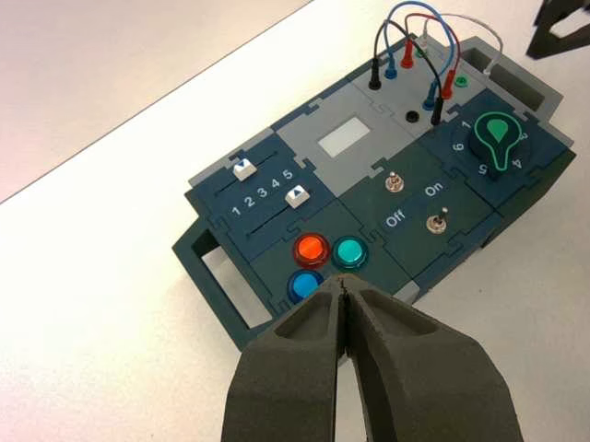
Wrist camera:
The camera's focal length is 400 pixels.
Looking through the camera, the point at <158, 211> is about 49 centimeters away.
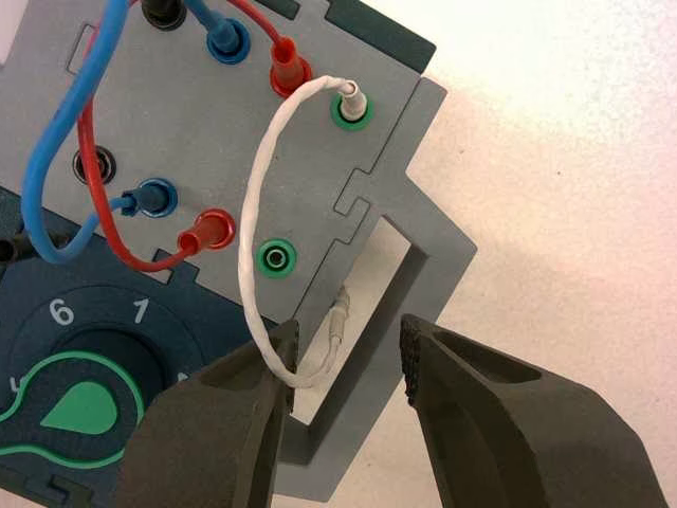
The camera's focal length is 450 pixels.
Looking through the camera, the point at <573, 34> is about 23 centimeters away.
